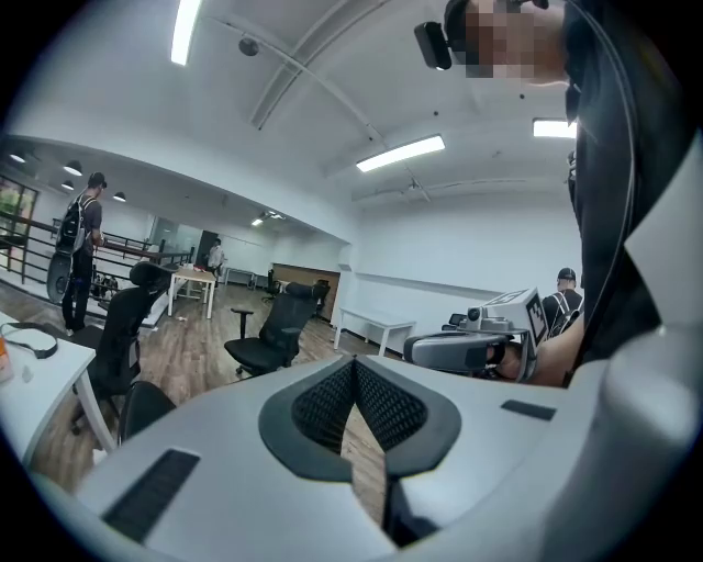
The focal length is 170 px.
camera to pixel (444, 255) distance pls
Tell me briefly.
The depth is 2.62 m.
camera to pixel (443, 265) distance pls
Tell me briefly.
The depth is 2.61 m.
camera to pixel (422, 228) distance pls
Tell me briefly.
The depth is 2.95 m.
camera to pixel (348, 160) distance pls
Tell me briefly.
The depth is 2.71 m.
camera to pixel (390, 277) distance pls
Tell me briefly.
The depth is 3.27 m.
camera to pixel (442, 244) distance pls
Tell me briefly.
The depth is 2.67 m.
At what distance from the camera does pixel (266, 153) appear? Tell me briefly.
I'd say 2.23 m.
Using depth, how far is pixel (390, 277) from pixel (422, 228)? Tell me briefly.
Roughly 1.13 m.
